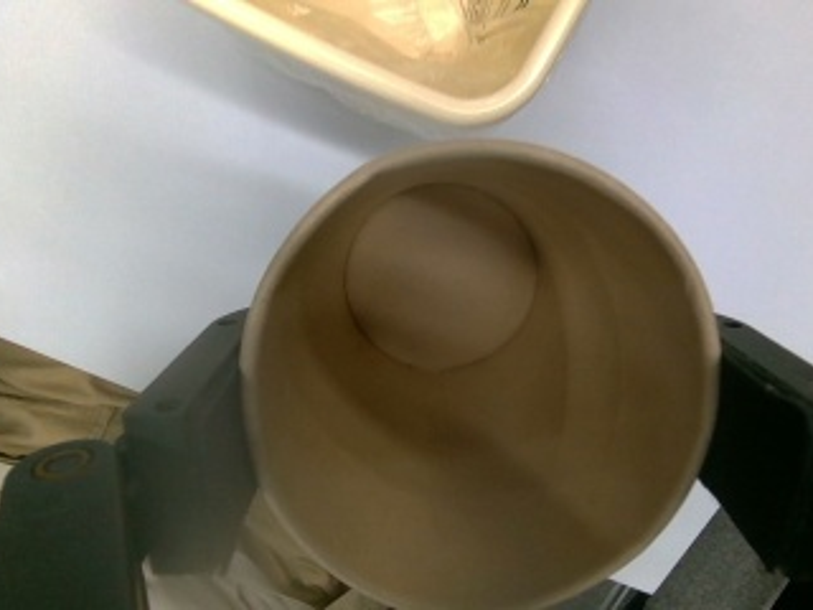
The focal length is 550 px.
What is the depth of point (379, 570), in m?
0.08
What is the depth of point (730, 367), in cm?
7.4
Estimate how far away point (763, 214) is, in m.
0.35
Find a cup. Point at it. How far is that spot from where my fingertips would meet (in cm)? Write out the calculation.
Where the fingertips would meet: pixel (464, 336), depth ≈ 11.2 cm
Cup: pixel (481, 382), depth ≈ 13.1 cm
Forward = object depth − fingertip depth = 13.1 − 11.2 = 1.9 cm
Right of the fingertips ≈ 0.5 cm
Down from the fingertips ≈ 1.2 cm
Total distance = √(forward² + right² + down²) = √(1.9² + 0.5² + 1.2²) = 2.3 cm
